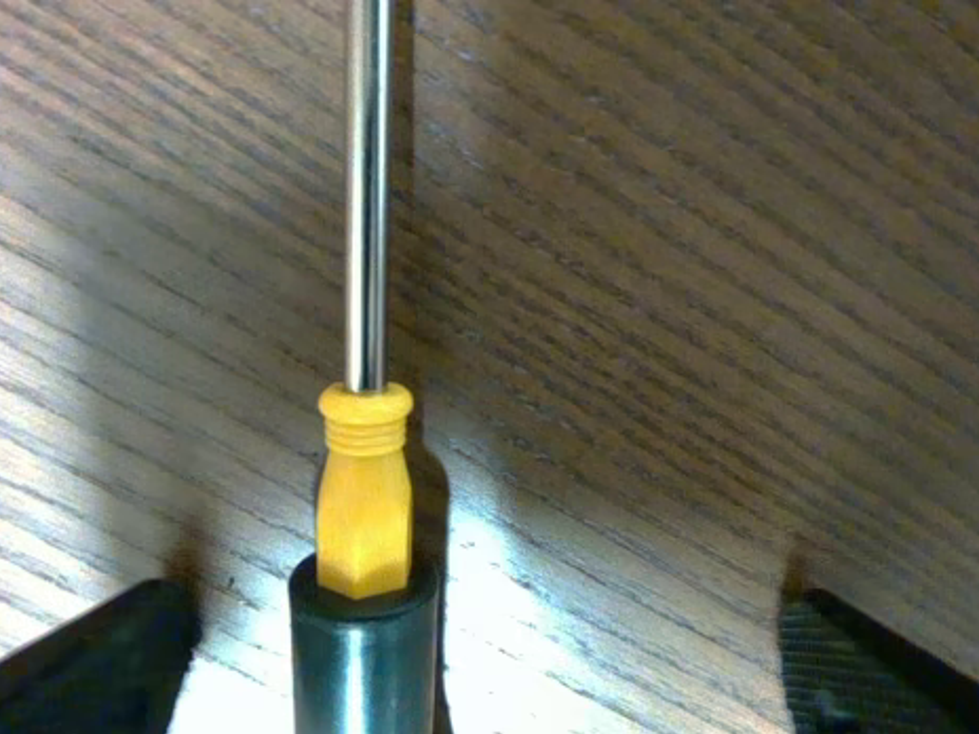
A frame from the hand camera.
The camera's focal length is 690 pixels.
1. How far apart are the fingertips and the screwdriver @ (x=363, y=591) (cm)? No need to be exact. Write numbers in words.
Two centimetres
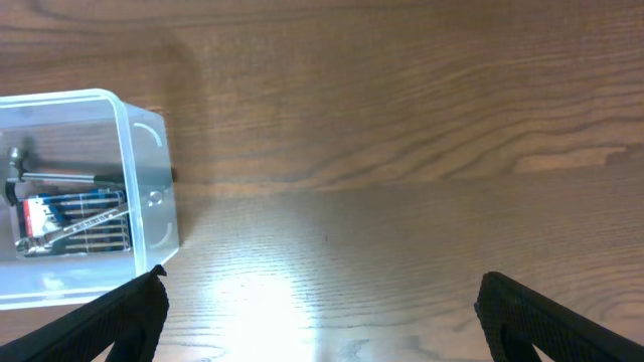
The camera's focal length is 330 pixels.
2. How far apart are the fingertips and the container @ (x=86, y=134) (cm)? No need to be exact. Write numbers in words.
Forty centimetres
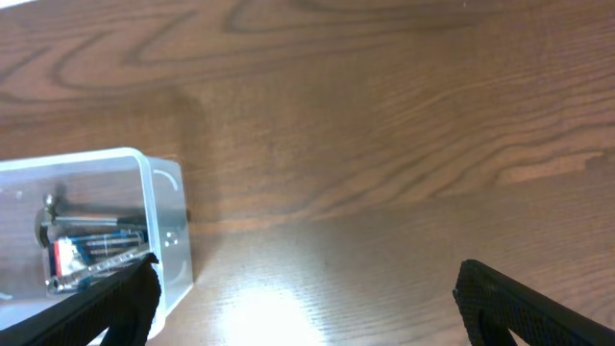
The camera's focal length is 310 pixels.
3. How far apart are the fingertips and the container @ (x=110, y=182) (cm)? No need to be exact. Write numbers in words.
Forty centimetres
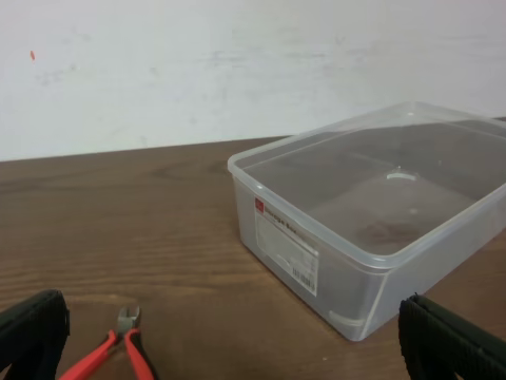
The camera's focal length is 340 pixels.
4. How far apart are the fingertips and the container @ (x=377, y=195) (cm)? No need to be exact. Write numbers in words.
Forty centimetres
